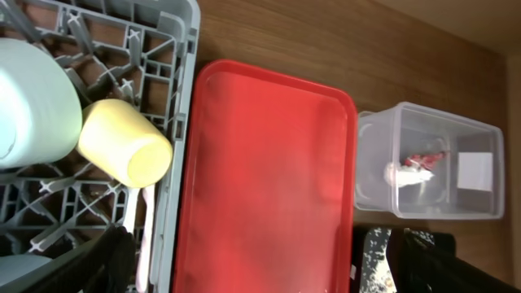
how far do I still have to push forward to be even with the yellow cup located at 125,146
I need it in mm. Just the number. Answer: 139
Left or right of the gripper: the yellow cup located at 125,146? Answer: left
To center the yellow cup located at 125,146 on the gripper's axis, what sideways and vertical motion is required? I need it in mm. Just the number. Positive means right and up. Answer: -120, -30
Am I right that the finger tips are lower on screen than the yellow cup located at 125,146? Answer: yes
